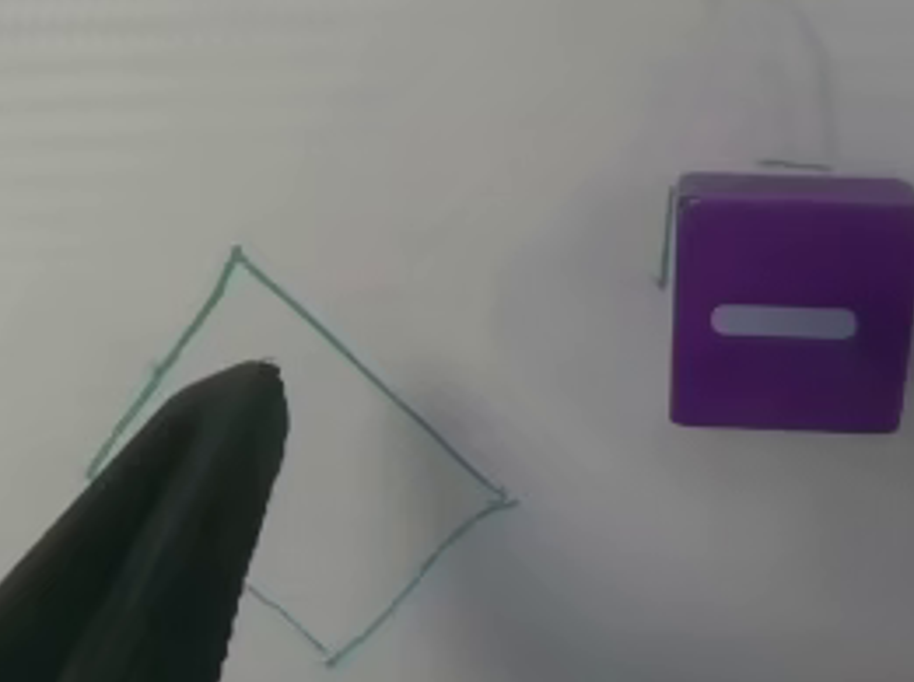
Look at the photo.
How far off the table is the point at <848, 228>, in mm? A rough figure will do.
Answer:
15 mm
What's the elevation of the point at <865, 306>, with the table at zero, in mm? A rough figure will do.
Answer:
16 mm
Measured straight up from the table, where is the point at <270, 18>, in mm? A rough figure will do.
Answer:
0 mm
